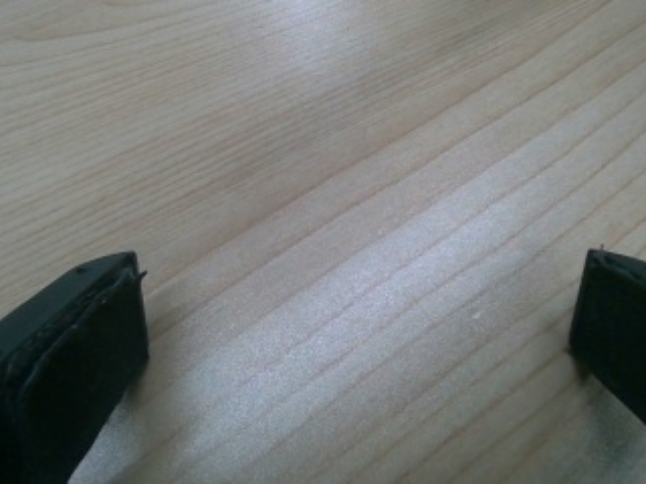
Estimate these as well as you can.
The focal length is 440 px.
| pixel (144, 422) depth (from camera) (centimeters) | 10 |
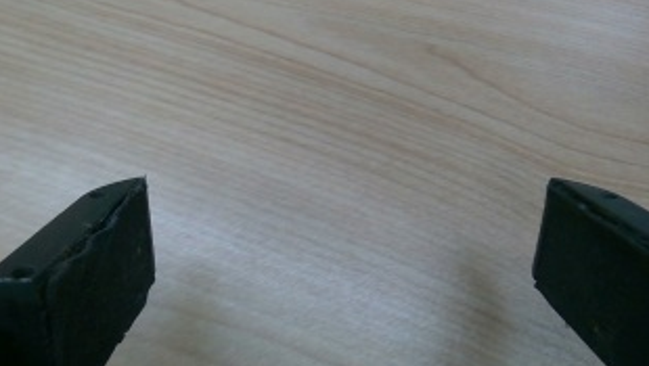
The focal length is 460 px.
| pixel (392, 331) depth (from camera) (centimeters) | 11 |
